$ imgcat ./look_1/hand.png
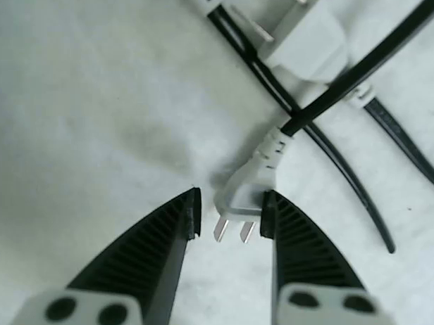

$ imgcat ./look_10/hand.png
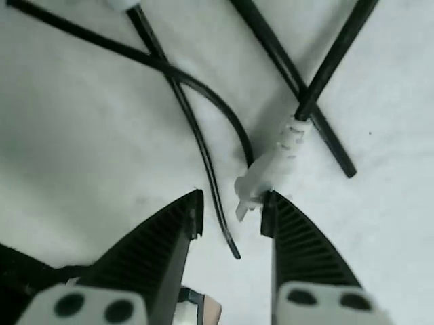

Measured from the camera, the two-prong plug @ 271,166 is 12.6 cm away.
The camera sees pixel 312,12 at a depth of 9.8 cm.
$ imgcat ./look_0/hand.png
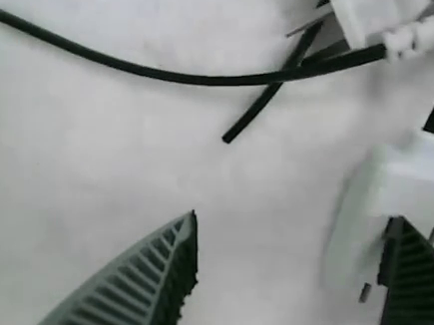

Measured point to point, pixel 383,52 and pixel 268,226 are 6.6 cm apart.
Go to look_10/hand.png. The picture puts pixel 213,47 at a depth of 10.9 cm.
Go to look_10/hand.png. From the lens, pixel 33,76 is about 12.5 cm away.
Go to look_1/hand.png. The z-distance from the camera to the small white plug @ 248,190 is 12.2 cm.
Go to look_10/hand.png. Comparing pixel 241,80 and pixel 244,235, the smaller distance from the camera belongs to pixel 241,80.
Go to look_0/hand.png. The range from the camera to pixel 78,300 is 9.2 cm.
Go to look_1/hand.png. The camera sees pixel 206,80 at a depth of 10.1 cm.
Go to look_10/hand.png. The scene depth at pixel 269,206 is 11.9 cm.
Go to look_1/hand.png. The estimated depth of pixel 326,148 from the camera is 11.1 cm.
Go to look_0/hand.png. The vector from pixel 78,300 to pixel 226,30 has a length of 8.9 cm.
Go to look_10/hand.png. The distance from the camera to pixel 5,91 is 13.0 cm.
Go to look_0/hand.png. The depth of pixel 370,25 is 11.9 cm.
